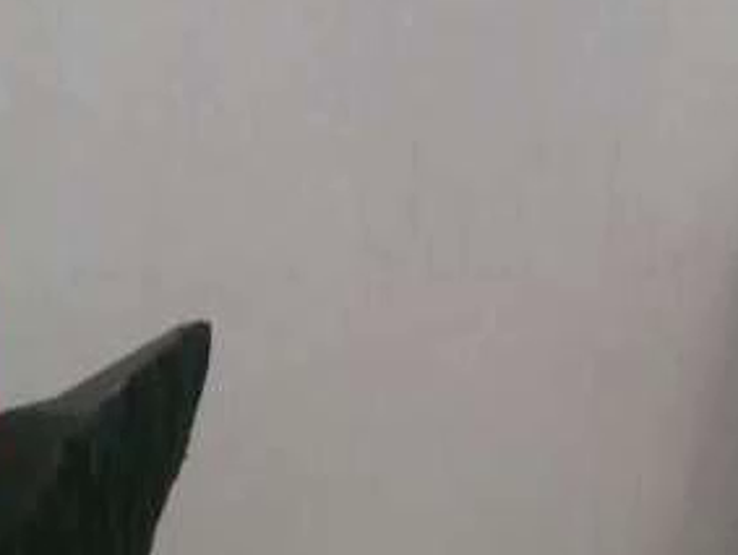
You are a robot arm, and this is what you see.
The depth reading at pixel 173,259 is 46 cm.
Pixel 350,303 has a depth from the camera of 44 cm.
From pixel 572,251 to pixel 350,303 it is 12 cm.
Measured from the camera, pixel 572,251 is 42 cm away.
